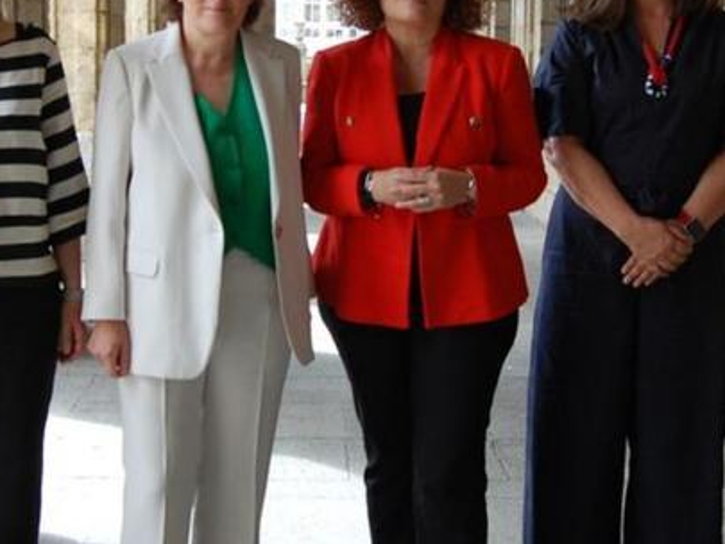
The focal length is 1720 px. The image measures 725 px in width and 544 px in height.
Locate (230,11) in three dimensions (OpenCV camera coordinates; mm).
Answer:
(-262, -514, 3397)

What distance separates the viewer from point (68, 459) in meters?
5.94

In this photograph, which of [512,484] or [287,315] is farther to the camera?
[512,484]

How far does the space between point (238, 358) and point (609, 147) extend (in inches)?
37.5

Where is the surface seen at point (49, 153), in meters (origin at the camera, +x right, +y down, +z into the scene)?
(-0.64, -0.24, 3.50)

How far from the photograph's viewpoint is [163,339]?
3.39 meters

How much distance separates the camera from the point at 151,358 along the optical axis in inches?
134

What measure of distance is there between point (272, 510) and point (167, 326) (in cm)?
203

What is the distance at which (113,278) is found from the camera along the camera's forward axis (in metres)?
3.40

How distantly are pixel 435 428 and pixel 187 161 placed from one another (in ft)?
2.54

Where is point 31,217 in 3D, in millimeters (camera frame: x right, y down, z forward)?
(-662, -109, 3422)

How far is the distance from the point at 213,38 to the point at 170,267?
0.47 metres

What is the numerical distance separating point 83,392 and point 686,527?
381cm

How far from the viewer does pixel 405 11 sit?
138 inches

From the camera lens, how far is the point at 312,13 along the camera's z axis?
62.9 metres

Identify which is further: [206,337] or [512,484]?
[512,484]

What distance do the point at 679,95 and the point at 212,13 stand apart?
3.44 feet

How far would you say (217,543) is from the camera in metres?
3.61

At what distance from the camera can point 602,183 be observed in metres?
3.73

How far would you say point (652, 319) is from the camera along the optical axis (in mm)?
3811

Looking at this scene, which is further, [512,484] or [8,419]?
[512,484]
